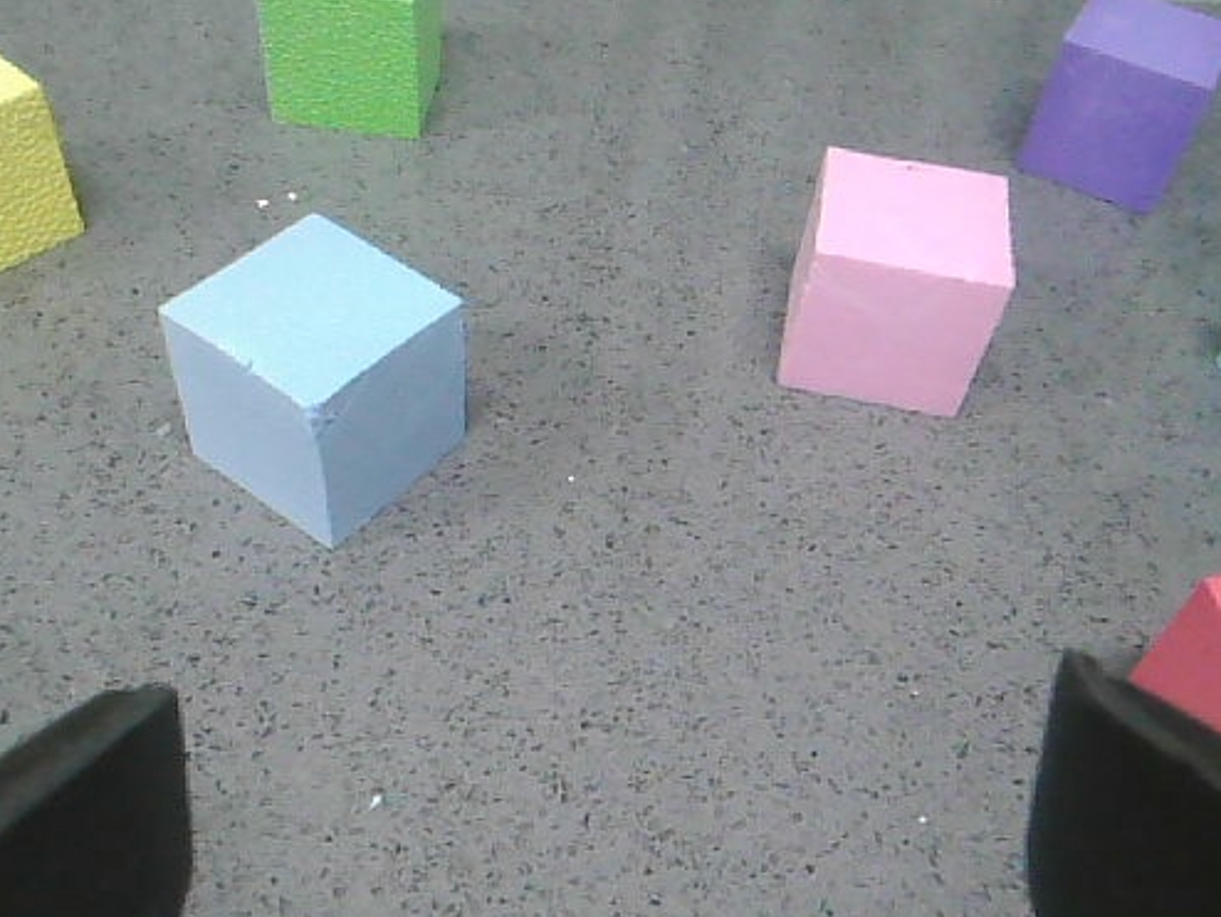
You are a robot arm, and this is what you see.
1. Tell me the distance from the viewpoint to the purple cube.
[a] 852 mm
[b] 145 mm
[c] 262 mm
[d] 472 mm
[d] 472 mm
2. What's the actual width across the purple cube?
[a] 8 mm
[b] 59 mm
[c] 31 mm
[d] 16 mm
[b] 59 mm
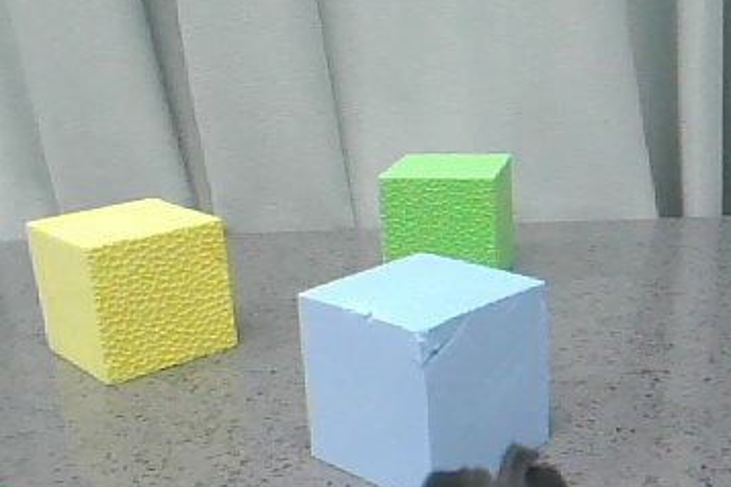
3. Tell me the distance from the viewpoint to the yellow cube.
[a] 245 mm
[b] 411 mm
[b] 411 mm
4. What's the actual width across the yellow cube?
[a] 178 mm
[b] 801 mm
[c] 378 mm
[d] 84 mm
[d] 84 mm
